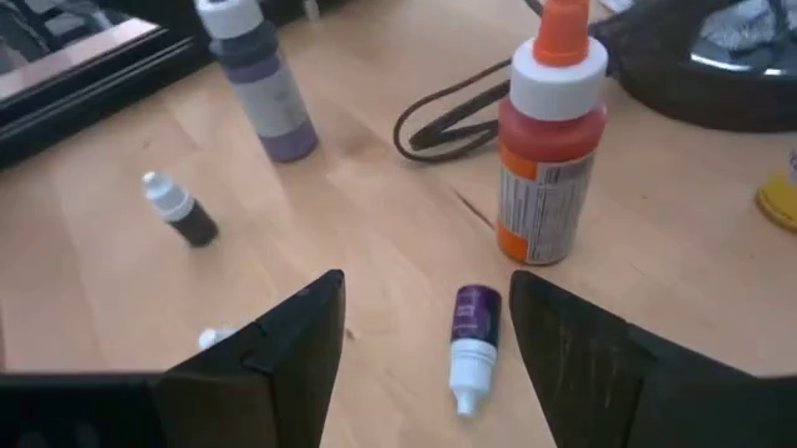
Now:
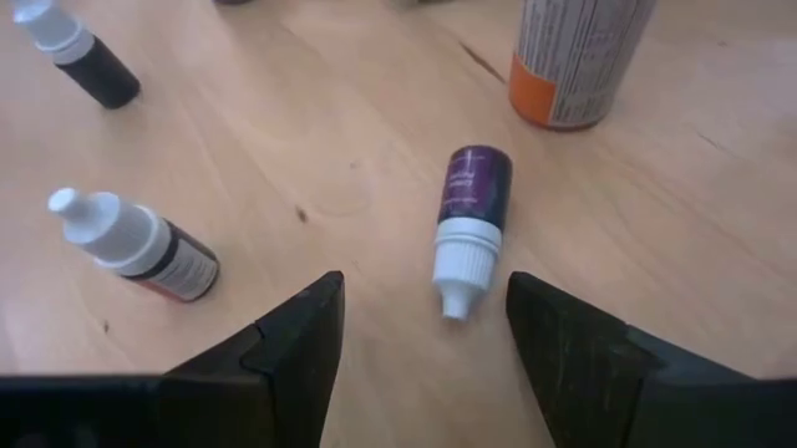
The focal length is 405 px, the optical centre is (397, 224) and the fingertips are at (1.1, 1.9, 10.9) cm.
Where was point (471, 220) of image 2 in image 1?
[474, 341]
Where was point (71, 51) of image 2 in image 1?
[179, 212]
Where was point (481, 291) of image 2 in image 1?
[484, 394]
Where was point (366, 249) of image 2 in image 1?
[398, 360]
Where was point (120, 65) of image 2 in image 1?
[207, 216]
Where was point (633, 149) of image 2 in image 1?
[587, 278]
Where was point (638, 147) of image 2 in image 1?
[590, 276]
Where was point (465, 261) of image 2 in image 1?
[472, 371]
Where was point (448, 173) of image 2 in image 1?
[456, 304]
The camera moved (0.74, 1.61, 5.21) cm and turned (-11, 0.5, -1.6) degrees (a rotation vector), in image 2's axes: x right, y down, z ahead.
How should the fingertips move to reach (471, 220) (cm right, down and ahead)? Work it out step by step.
In image 1: (474, 341)
Lens distortion: small
With the camera's turn undone = (474, 341) rotated by (11, -0.5, 1.6) degrees = (466, 262)
Parallax in y = 262 - 220 = 42 px
Pixels from centre = 262 - 224 = 38 px
Depth = (focal length × move down - pixels from centre × move ahead) / parallax = (405 × 1.61 - 38 × 5.21) / 42 = (652.05 - 197.98) / 42 = 454.07 / 42 = 10.8 cm
Right of the camera = (x - centre x) × depth / focal length = (471 - 397) × 10.8 / 405 = 2.0 cm
Down from the camera = (y - centre y) × depth / focal length = (220 - 224) × 10.8 / 405 = -0.1 cm
Offset = (right, down, depth) - fingertips = (2.0, -0.1, 10.8) - (1.1, 1.9, 10.9) = (0.9, -2.0, -0.1) cm
Between the fingers? no
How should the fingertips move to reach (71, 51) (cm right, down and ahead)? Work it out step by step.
In image 1: (179, 212)
Lens distortion: small
With the camera's turn undone = (179, 212) rotated by (11, -0.5, 1.6) degrees = (170, 126)
Parallax in x = 170 - 71 = 99 px
Pixels from centre = 170 - 397 = -227 px
Depth = (focal length × move right - pixels from centre × move ahead) / parallax = (405 × 0.74 - (-227) × 5.21) / 99 = (299.7 - (-1182.67)) / 99 = 1482.37 / 99 = 15.0 cm
Right of the camera = (x - centre x) × depth / focal length = (71 - 397) × 15.0 / 405 = -12.1 cm
Down from the camera = (y - centre y) × depth / focal length = (51 - 224) × 15.0 / 405 = -6.4 cm
Offset = (right, down, depth) - fingertips = (-12.1, -6.4, 15.0) - (1.1, 1.9, 10.9) = (-13.2, -8.3, 4.1) cm
Between the fingers? no
